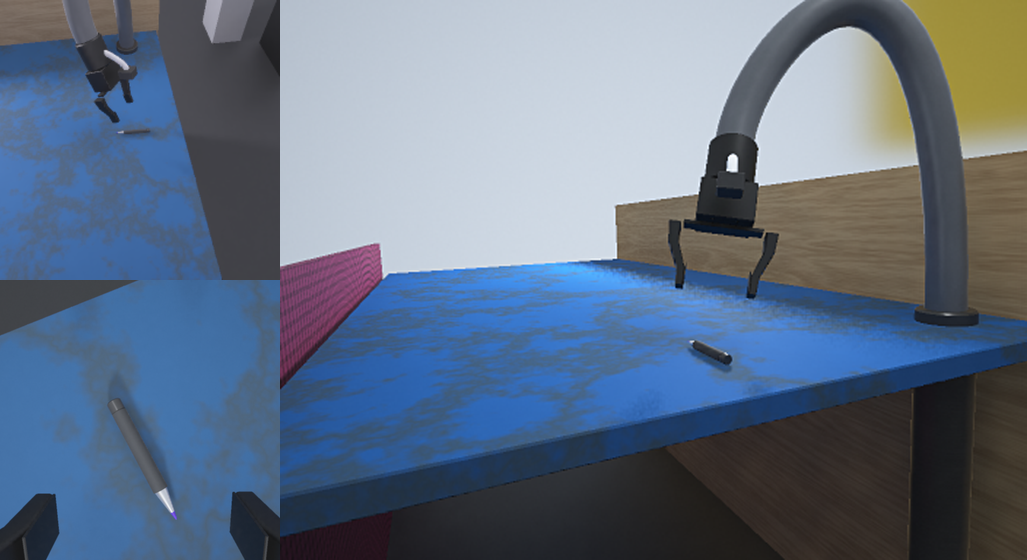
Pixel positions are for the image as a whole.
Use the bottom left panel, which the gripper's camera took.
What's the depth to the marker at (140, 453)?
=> Somewhere near 192 mm.
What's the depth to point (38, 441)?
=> Somewhere near 195 mm.
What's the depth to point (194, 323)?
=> Somewhere near 245 mm.
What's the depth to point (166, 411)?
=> Somewhere near 218 mm.
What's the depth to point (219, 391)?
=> Somewhere near 231 mm.
